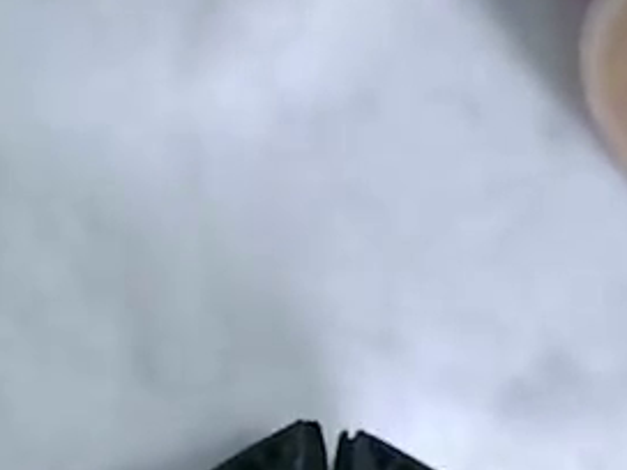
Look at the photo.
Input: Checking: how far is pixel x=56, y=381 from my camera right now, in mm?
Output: Pixel x=56, y=381 sits about 125 millimeters away.
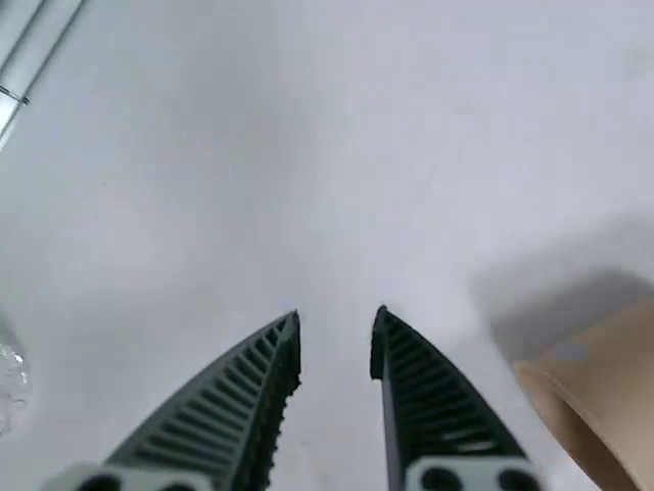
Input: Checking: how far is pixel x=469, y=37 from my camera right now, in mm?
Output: Pixel x=469, y=37 sits about 244 millimeters away.
